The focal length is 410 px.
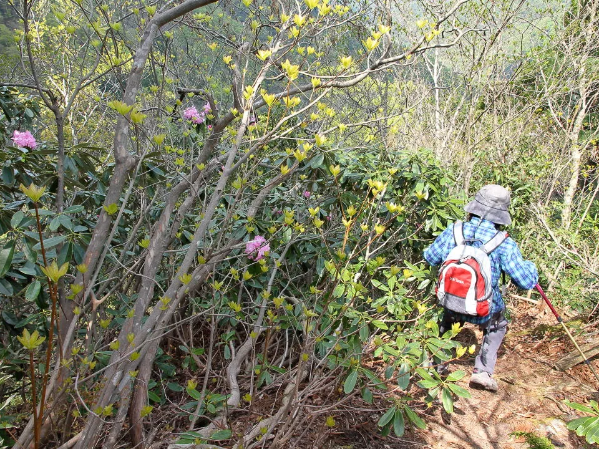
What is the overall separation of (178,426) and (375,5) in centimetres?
459

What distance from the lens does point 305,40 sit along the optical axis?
183 inches

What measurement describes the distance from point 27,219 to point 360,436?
6.99ft

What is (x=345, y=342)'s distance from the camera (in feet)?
7.67

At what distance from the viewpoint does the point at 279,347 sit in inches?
125

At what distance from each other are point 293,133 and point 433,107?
15.9 feet

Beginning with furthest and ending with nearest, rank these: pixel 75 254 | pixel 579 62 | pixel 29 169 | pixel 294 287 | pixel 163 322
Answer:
1. pixel 579 62
2. pixel 294 287
3. pixel 29 169
4. pixel 75 254
5. pixel 163 322

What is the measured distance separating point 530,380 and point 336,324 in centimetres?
184

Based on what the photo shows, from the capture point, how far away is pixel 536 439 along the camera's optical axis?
1990 millimetres

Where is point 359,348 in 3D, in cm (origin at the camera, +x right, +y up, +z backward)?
(34, -70, -232)

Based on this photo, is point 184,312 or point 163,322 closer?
point 163,322

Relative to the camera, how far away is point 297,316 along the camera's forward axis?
264 cm

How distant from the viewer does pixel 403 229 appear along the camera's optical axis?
3.20 metres

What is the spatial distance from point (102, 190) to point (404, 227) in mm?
2114

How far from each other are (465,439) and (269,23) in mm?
2775

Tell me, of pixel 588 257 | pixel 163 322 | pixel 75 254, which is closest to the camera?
pixel 163 322

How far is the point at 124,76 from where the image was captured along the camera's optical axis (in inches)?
200

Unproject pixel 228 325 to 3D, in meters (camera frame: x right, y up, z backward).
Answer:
(-0.50, -0.72, -2.96)

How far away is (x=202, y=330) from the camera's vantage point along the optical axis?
3.16 meters

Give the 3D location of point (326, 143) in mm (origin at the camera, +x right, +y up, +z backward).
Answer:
(171, 520, -2665)

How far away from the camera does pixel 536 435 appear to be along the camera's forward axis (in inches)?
92.0

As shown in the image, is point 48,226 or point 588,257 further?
point 588,257

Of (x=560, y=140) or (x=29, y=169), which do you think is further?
(x=560, y=140)
